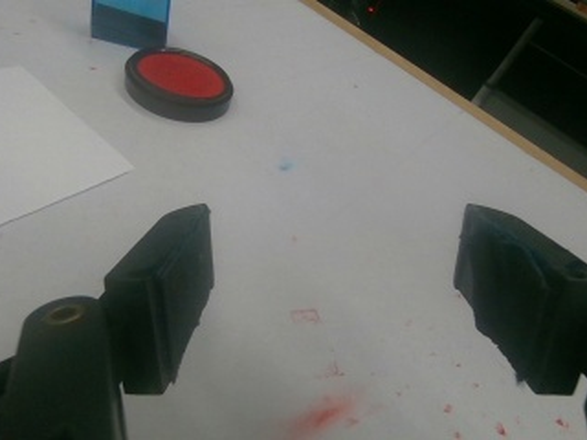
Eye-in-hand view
**Is the point at (268, 272) further back in the scene than the point at (290, 112)?**
no

**For the log: distance between the point at (290, 112) and the point at (268, 272)? A rough figure will do.**
152mm

**Where along the depth axis is the point at (164, 193), counting from the camera? A rough figure will do.**
205mm

**The point at (376, 242) closer than the point at (283, 389)?**
no

**From the camera, how far is the point at (109, 264)? A rough figure will do.**
168mm

**Let me know the depth of the point at (283, 79). A rough figure will do.**
334mm

